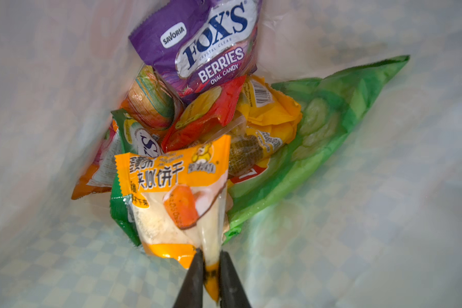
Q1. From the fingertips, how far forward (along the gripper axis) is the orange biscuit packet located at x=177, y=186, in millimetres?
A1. Estimated 19mm.

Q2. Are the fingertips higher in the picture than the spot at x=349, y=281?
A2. Yes.

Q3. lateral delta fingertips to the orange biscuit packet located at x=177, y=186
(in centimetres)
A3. About 1.7cm to the left.

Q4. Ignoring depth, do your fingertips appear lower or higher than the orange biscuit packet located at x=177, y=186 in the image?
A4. In the image, the fingertips appear lower than the orange biscuit packet located at x=177, y=186.

